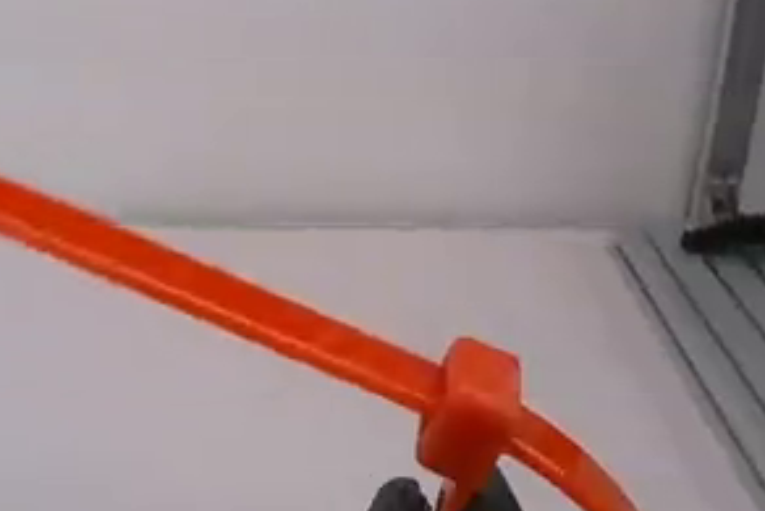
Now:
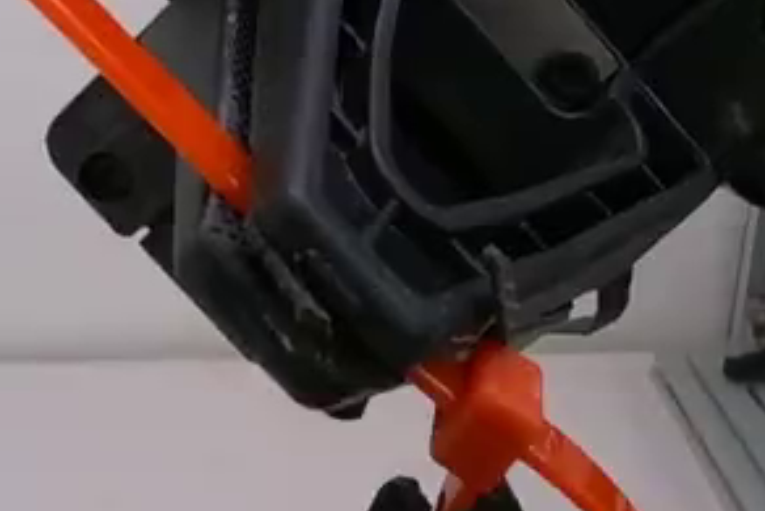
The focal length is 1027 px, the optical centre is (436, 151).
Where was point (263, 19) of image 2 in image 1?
moved
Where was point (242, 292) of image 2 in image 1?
on the gripper
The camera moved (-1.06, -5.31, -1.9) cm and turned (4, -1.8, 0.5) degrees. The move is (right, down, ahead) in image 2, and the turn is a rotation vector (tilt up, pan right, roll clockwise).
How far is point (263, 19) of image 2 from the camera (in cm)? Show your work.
Same point in image 1: it moved, so can't triangulate
Estimated depth: about 9.8 cm
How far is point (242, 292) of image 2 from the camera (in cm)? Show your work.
Same point in image 1: it moves with the camera, so can't triangulate
Estimated depth: about 7.3 cm
